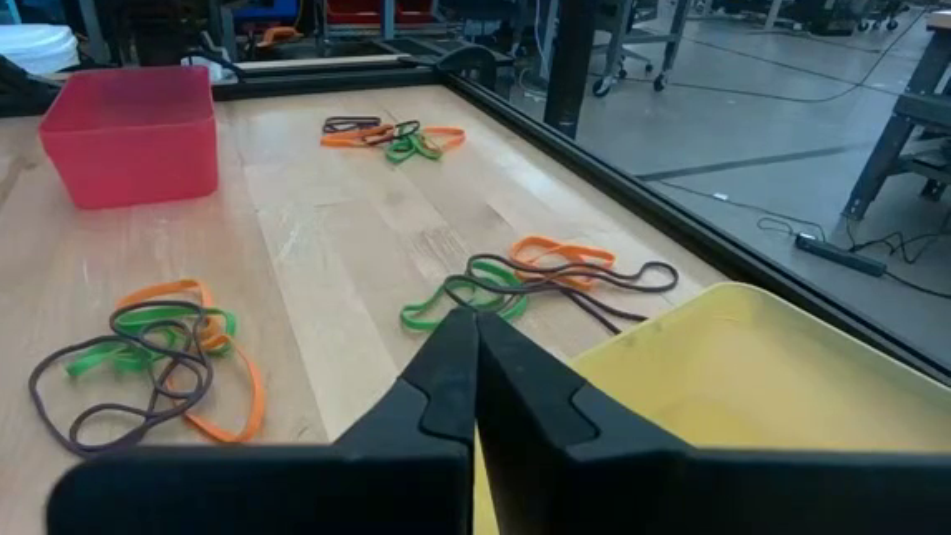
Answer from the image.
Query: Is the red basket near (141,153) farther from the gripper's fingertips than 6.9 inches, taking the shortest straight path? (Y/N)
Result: Y
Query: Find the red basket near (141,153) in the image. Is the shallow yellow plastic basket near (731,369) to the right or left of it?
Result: right
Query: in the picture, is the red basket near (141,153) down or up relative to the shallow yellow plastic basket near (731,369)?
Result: up
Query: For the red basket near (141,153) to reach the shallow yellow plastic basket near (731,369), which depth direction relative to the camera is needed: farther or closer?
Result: closer
